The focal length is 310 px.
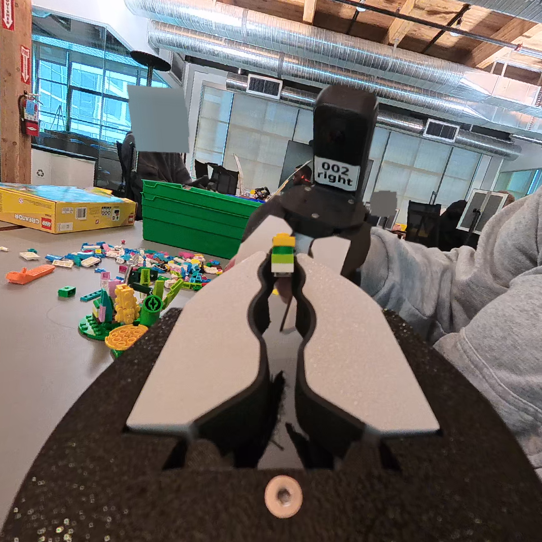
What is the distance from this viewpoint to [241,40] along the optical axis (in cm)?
448.7

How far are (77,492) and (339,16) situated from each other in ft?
18.533

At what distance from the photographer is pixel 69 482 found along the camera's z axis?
0.178ft

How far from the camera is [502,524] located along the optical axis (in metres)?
0.047

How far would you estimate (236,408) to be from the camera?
6.7 centimetres

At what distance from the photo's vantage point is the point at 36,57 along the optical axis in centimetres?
493.5

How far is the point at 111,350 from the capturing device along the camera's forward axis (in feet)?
0.904

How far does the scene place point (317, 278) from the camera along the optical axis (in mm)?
109

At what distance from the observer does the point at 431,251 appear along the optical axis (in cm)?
37.8

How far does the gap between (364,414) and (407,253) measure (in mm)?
317

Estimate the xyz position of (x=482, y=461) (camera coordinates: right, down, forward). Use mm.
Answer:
(39, 36, 56)

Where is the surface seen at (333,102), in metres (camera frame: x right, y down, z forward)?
(0.043, -0.114, 0.217)

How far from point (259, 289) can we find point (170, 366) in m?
0.038

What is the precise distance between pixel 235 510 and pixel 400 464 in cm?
3.1

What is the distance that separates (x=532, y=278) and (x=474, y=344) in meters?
0.068

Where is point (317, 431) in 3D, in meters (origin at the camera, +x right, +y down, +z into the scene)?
(0.011, 0.038, 0.072)

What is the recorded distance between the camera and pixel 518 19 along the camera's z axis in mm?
3429
